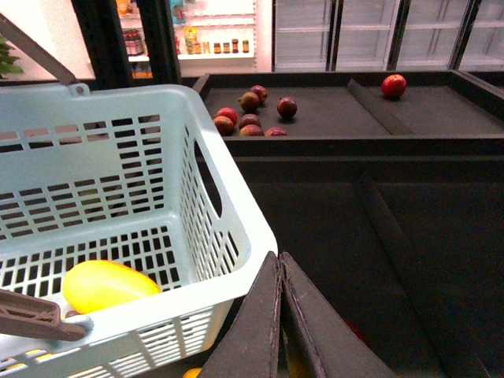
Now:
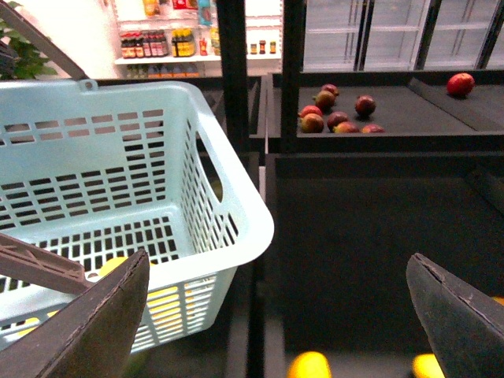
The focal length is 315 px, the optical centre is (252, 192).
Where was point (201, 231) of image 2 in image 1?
[201, 245]
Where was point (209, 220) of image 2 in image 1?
[209, 235]
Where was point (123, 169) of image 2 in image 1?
[118, 178]
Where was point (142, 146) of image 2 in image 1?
[138, 154]
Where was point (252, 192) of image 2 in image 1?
[253, 209]
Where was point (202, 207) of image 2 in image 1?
[201, 220]
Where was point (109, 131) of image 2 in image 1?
[103, 139]
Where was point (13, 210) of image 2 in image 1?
[4, 222]
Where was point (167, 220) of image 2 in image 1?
[165, 229]
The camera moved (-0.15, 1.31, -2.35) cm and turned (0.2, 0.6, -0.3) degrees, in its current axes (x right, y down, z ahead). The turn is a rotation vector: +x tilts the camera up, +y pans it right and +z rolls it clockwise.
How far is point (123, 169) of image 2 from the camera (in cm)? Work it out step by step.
Match in image 1: (118, 178)
Lens distortion: small
With the camera's turn undone = (118, 178) rotated by (-0.2, -0.6, 0.3) degrees = (114, 178)
Shift in x = 114 - 123 = -9 px, too small to triangulate
Estimated depth ≈ 44.3 cm
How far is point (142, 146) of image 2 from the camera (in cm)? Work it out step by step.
Match in image 1: (138, 154)
Lens distortion: small
With the camera's turn undone = (138, 154) rotated by (-0.2, -0.6, 0.3) degrees = (135, 154)
Shift in y = 154 - 146 = 8 px, too small to triangulate
Estimated depth ≈ 43.6 cm
